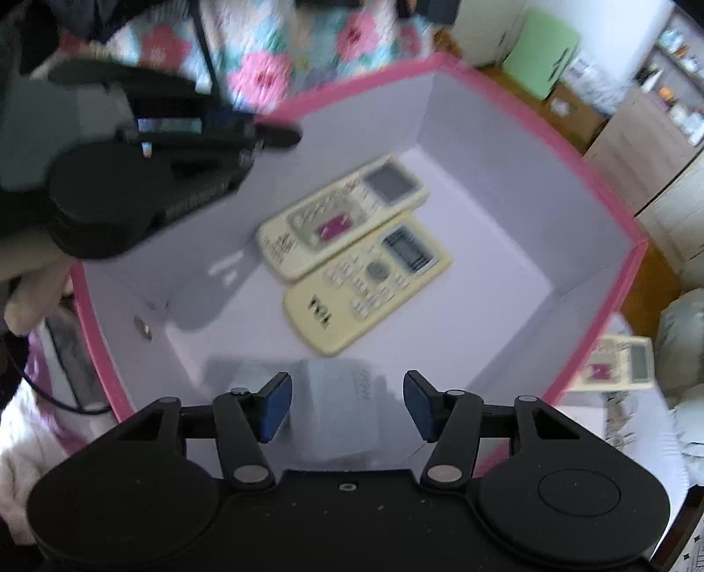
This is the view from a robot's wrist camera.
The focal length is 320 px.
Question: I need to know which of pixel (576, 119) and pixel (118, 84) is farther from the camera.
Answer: Pixel (576, 119)

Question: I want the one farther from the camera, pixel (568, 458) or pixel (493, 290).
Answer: Pixel (493, 290)

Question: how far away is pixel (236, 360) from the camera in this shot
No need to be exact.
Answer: 22 cm

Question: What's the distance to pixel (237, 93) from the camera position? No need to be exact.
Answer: 64 cm

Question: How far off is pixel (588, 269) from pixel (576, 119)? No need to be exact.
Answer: 196 cm

